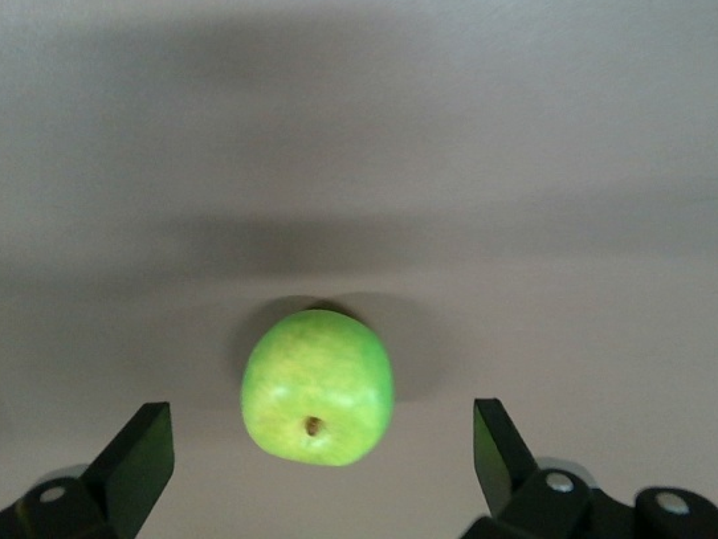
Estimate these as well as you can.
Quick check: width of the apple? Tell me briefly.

Around 3.1 inches, I'd say.

